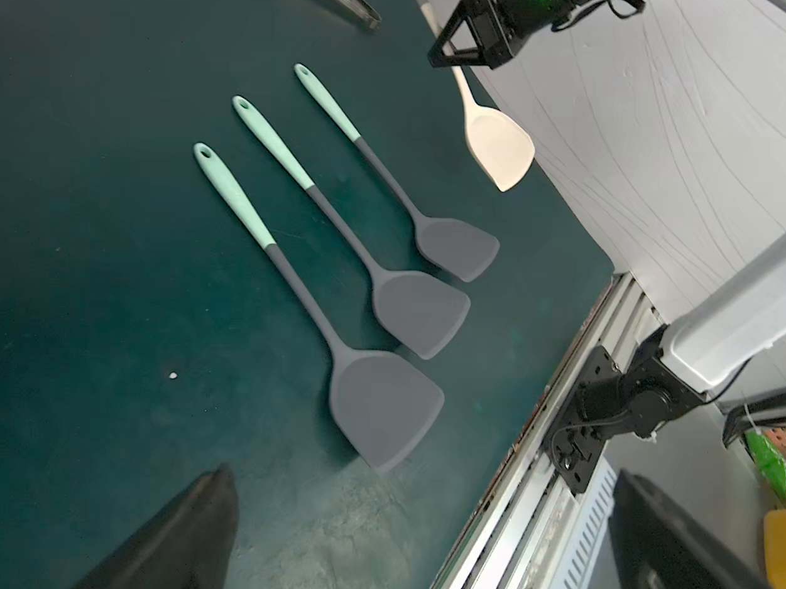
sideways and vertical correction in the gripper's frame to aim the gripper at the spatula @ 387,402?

Left: 1.3 in, down: 7.3 in.

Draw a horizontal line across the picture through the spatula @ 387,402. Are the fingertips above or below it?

Below.

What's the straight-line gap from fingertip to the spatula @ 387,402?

11.3 in.

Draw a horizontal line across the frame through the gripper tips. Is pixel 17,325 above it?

Yes.

